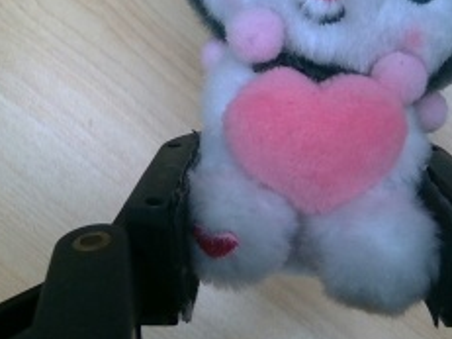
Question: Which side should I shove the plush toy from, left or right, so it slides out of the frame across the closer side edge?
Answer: left

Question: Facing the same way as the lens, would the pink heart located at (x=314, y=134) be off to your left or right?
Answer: right

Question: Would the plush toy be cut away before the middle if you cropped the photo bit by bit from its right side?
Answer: yes

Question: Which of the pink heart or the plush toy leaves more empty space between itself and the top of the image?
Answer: the pink heart

